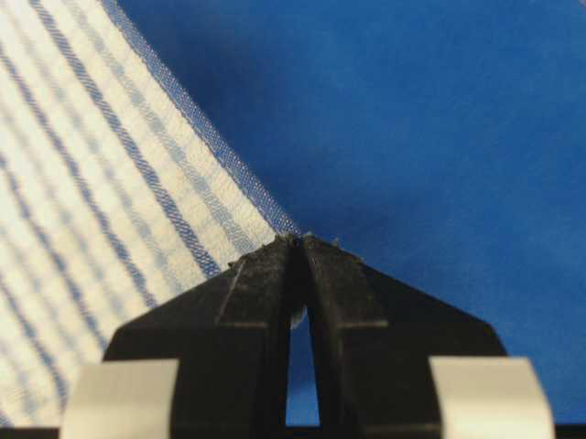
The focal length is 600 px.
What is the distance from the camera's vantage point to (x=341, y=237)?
0.25 meters

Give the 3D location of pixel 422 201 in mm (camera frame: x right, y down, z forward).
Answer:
(56, -11, 252)

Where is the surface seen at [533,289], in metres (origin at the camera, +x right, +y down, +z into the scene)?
(0.099, 0.025, 0.241)

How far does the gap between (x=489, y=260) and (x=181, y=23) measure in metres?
0.17

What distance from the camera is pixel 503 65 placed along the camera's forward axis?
10.65 inches

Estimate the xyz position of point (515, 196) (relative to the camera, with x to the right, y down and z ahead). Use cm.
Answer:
(9.7, -1.4, 25.4)

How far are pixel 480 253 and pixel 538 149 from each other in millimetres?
57

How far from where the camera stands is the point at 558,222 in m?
0.25

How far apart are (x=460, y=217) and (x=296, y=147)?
76mm

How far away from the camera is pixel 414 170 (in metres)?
0.26

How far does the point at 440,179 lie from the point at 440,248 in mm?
31

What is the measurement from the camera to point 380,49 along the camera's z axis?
0.887 feet

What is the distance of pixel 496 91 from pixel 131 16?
0.555 ft

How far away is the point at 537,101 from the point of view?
0.27 m

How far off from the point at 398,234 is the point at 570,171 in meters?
0.08

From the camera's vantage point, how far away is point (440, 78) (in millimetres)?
268

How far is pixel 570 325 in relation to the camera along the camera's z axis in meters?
0.24

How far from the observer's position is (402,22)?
274 mm
